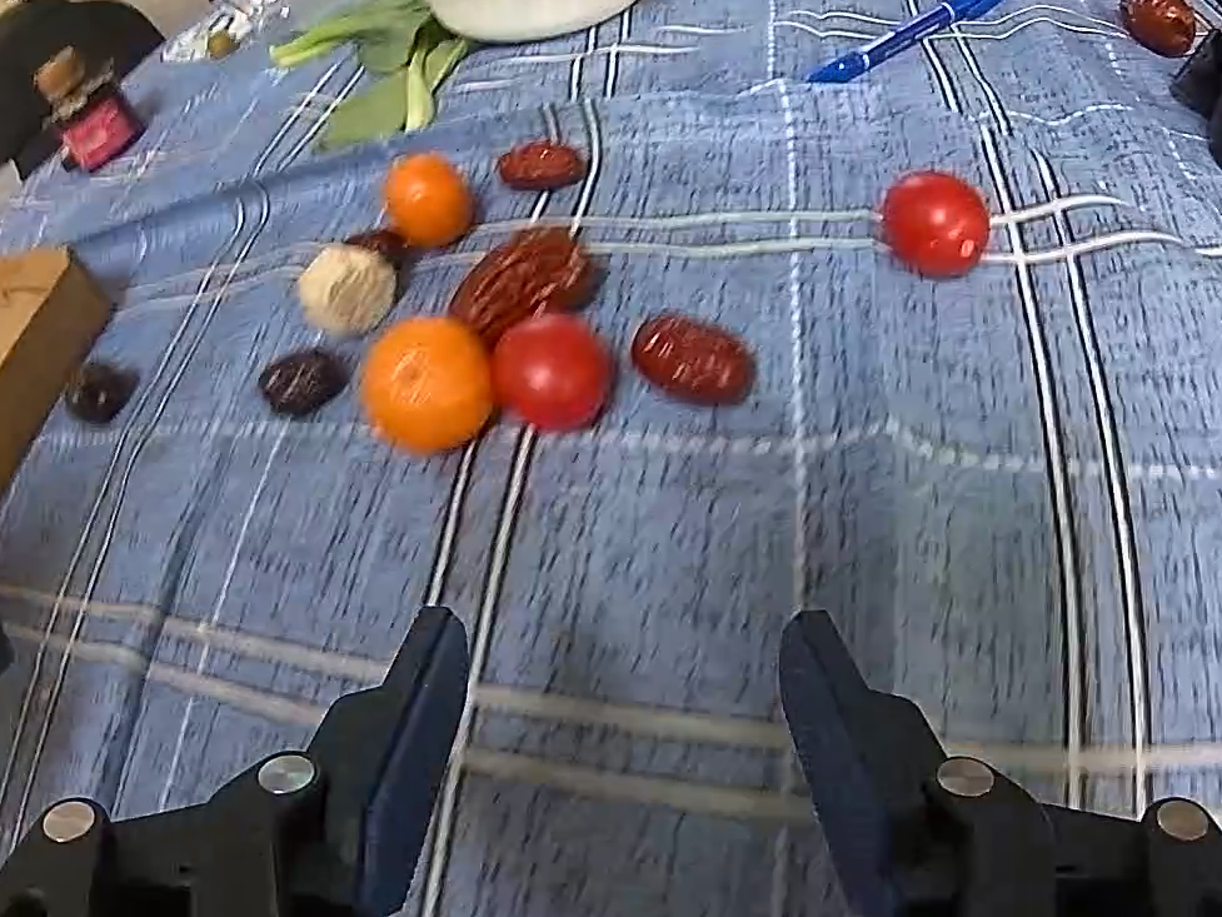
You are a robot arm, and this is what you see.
Side to side, the width of the orange fruit near (425, 378) is about 0.035 m.
Looking through the camera, the orange fruit near (425, 378) is about 0.191 m away.
